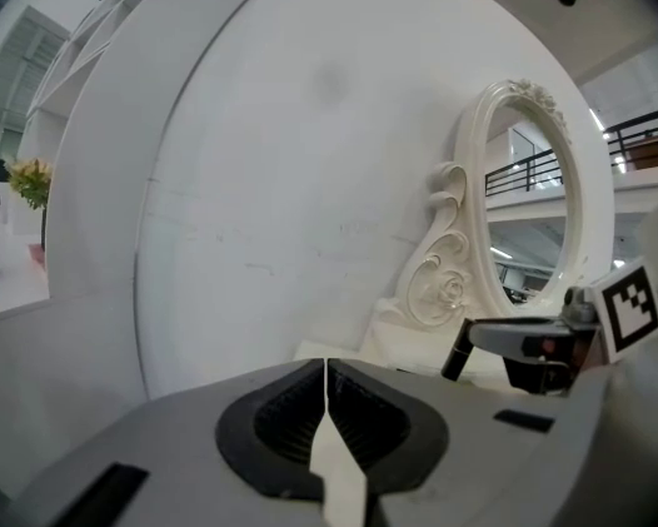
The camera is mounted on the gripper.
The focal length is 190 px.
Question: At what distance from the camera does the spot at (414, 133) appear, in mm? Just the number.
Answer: 347

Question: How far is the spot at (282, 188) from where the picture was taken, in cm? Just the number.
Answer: 36.1

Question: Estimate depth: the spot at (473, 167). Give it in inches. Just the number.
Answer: 11.4

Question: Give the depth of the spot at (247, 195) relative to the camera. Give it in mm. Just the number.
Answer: 361

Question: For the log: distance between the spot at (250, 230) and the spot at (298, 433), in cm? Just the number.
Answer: 36.3

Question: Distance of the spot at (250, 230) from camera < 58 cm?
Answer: Yes.

